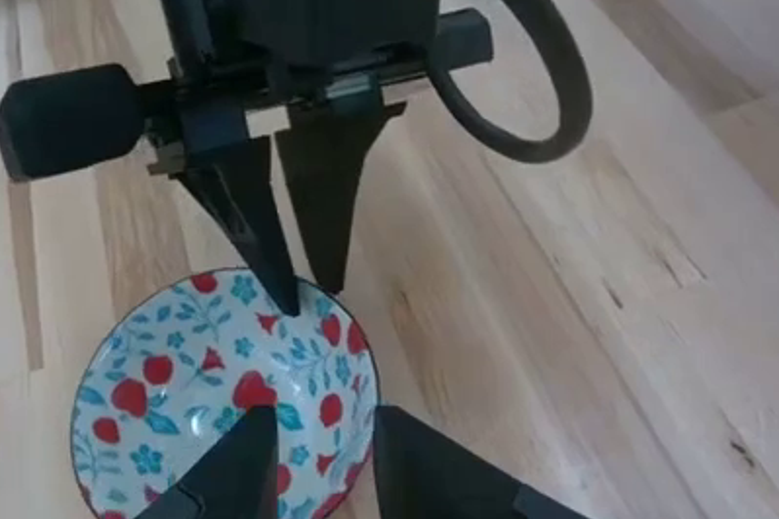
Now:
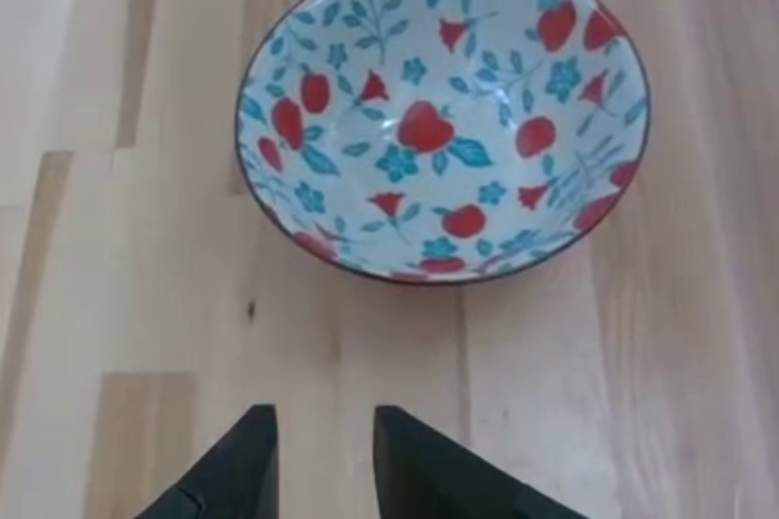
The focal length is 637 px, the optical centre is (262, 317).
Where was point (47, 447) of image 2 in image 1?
out of view
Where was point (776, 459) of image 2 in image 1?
[571, 452]
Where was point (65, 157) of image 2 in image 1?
out of view
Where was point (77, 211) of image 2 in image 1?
[9, 433]
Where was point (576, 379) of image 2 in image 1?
hidden
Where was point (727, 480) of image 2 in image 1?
[544, 480]
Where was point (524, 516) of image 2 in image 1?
on the gripper
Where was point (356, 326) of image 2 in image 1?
hidden
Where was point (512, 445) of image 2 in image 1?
out of view
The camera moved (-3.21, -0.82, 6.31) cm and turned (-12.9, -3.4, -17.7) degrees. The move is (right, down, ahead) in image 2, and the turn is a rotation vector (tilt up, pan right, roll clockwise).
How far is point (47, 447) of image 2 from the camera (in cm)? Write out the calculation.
Same point in image 1: out of view, so can't triangulate
Depth by eye ≈ 23.6 cm
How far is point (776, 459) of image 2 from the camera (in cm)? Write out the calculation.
Same point in image 1: (571, 452)
Lens distortion: small
With the camera's turn undone = (571, 452) rotated by (12.9, 3.4, 17.7) degrees = (572, 402)
Parallax in x = 572 - 776 = -204 px
Pixels from centre = 572 - 262 = 310 px
Depth = (focal length × move right - pixels from centre × move ahead) / parallax = (637 × (-3.21) - 310 × 6.31) / (-204) = (-2044.77 - 1956.1) / (-204) = -4000.87 / (-204) = 19.6 cm
